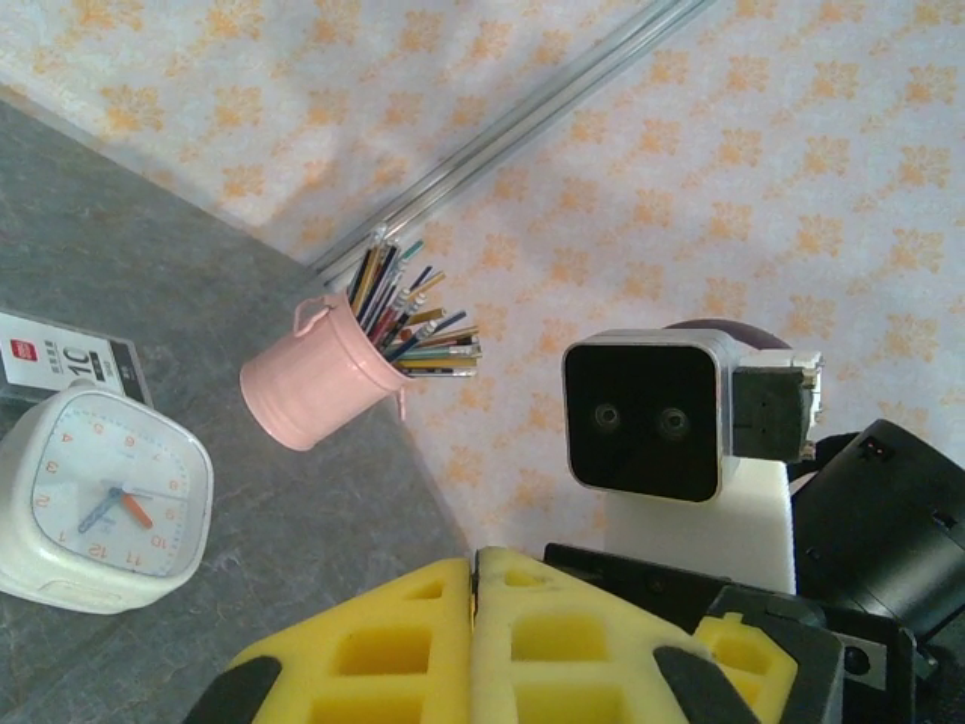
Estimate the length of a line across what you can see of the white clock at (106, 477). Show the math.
Actual size ≈ 10.0 cm
Opposite edges: (106, 391), (106, 613)
Size in pixels = 613 − 391 = 222 px
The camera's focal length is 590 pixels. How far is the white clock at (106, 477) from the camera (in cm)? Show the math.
Depth = focal length × actual size / size in pixels = 590 × 10.0 / 222 = 26.6 cm
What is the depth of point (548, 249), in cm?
76.5
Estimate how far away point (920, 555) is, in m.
0.181
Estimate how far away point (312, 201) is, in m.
0.734
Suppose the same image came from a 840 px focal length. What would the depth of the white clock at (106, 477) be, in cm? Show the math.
Depth = focal length × actual size / size in pixels = 840 × 10.0 / 222 = 37.8 cm
